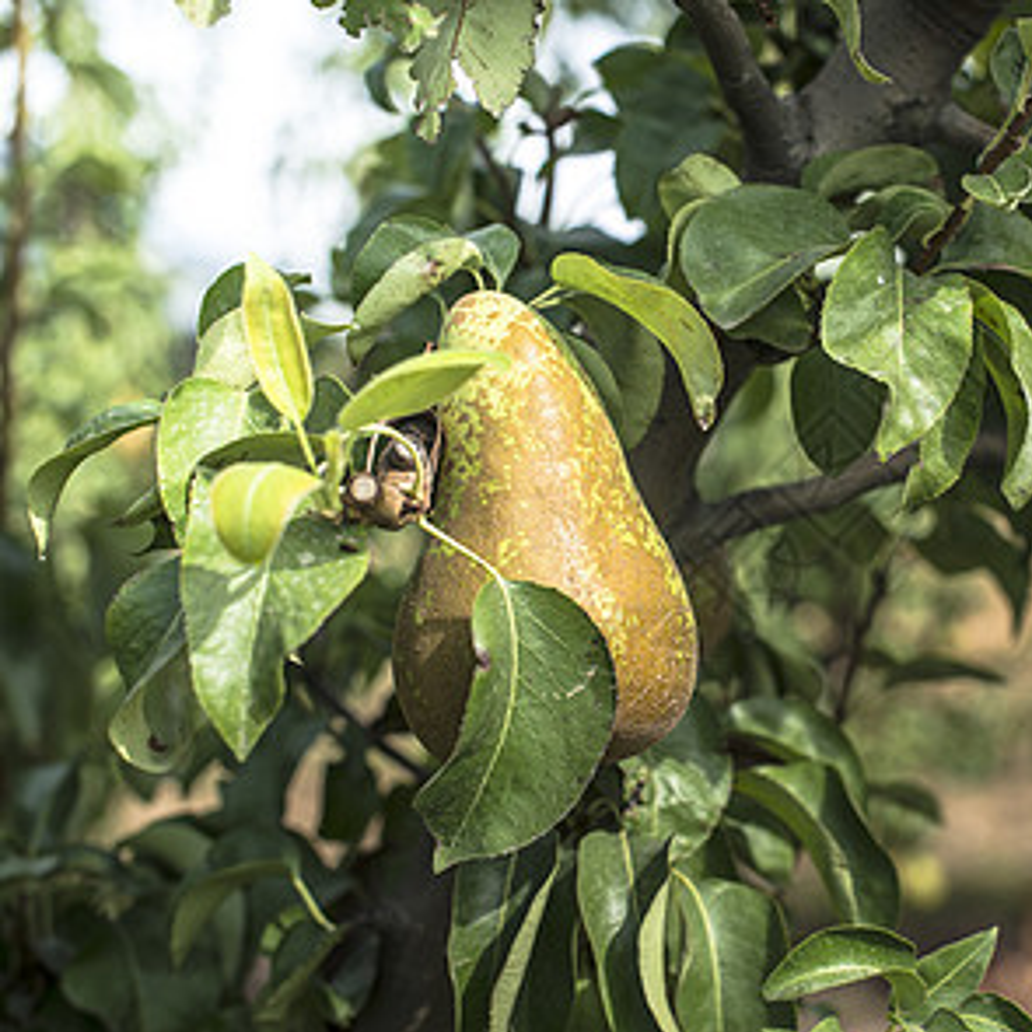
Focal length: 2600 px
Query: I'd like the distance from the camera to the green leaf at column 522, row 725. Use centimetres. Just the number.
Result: 59.1
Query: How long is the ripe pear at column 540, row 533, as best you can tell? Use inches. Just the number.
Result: 4.5
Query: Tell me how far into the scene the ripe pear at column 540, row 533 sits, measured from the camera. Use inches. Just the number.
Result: 24.2
